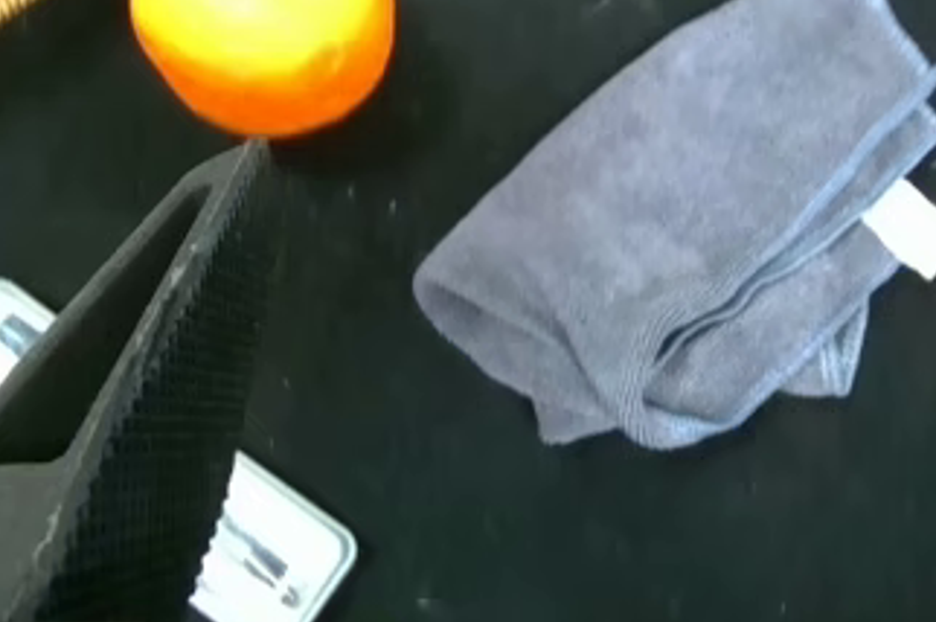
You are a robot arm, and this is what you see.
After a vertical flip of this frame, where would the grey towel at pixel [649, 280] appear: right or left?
Right.

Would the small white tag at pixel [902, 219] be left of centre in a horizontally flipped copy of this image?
Yes.

